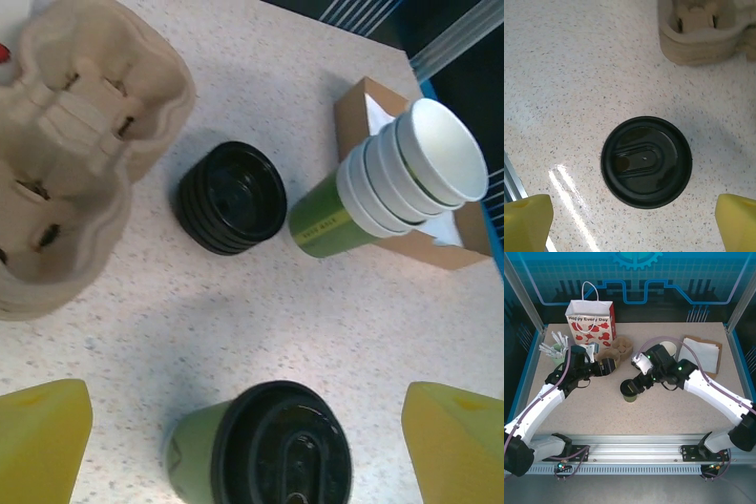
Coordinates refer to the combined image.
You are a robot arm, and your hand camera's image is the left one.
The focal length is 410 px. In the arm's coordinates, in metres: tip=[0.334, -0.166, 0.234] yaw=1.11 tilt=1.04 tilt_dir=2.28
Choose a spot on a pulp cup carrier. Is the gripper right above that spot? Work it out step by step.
Pulp cup carrier: at (20, 199)
Going straight down, the gripper lands at: (58, 428)
Error right in the image ≈ -0.056 m
Error up in the image ≈ 0.120 m
Image right, in the arm's axes = (cos(yaw), sin(yaw)) = (cos(1.11), sin(1.11)) = (0.445, 0.896)
Image up, in the arm's axes = (-sin(yaw), cos(yaw)) = (-0.896, 0.445)
Move = error right · image right + error up · image up = -0.056 · (0.445, 0.896) + 0.120 · (-0.896, 0.445) = (-0.132, 0.003) m
New position = tip + move = (0.334, -0.166) + (-0.132, 0.003) = (0.202, -0.163) m
Length of the move = √((-0.132)² + 0.003²) = 0.132 m
Lined up (within 0.02 m)? 0.132 ≥ 0.02, so no
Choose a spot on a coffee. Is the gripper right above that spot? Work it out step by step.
Coffee: at (267, 449)
Going straight down, the gripper lands at: (58, 428)
Error right in the image ≈ 0.079 m
Error up in the image ≈ -0.011 m
Image right, in the arm's axes = (cos(yaw), sin(yaw)) = (cos(1.11), sin(1.11)) = (0.445, 0.896)
Image up, in the arm's axes = (-sin(yaw), cos(yaw)) = (-0.896, 0.445)
Move = error right · image right + error up · image up = 0.079 · (0.445, 0.896) + (-0.011) · (-0.896, 0.445) = (0.045, 0.066) m
New position = tip + move = (0.334, -0.166) + (0.045, 0.066) = (0.379, -0.100) m
Length of the move = √(0.045² + 0.066²) = 0.080 m
Lined up (within 0.02 m)? 0.080 ≥ 0.02, so no
